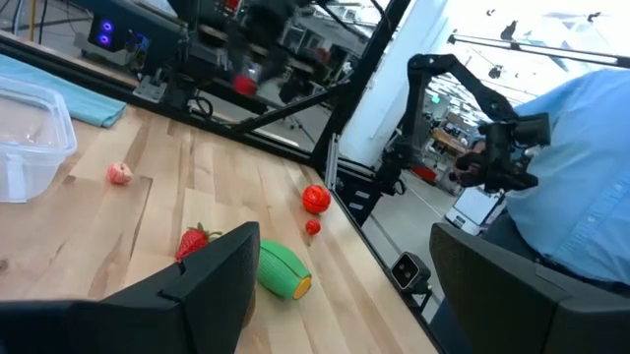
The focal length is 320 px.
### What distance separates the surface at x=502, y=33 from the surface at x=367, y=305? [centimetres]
about 474 cm

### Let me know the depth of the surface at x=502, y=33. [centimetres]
about 403 cm

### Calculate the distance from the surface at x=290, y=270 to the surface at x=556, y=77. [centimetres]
about 451 cm

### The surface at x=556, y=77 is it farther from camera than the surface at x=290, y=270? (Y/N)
Y

